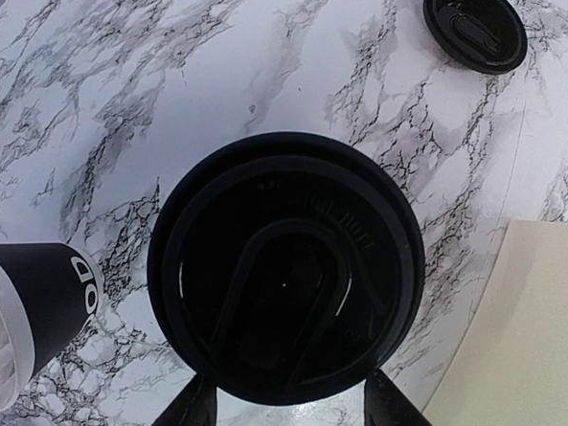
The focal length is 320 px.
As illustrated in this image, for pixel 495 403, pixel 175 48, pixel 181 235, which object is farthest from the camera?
pixel 175 48

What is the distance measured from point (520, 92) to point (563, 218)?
0.116 m

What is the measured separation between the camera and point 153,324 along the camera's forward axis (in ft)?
0.672

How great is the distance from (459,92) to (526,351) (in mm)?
184

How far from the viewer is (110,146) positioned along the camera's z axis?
0.660 ft

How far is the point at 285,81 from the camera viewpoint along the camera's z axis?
0.203m

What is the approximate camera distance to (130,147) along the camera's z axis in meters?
0.202

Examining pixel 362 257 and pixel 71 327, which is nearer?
pixel 362 257

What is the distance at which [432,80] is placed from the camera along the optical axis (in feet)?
0.673

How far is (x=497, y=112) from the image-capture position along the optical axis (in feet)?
0.679

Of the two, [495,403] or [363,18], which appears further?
[363,18]

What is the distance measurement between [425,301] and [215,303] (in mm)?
174

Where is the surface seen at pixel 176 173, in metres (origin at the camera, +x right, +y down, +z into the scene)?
(-0.070, -0.026, 0.203)

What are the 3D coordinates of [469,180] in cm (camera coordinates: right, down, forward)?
(13.5, -2.4, 20.8)

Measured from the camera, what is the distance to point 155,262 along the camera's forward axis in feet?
0.299

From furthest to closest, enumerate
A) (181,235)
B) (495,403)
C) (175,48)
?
(175,48) → (495,403) → (181,235)

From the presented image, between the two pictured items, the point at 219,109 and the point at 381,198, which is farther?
the point at 219,109

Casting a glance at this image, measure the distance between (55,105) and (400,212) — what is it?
25.2cm

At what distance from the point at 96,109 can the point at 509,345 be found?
0.325 meters

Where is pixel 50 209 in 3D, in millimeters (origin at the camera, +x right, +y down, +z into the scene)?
(-177, -4, 201)

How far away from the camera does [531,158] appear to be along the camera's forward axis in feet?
0.685

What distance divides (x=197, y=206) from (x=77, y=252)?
156mm

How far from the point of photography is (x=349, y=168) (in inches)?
3.57
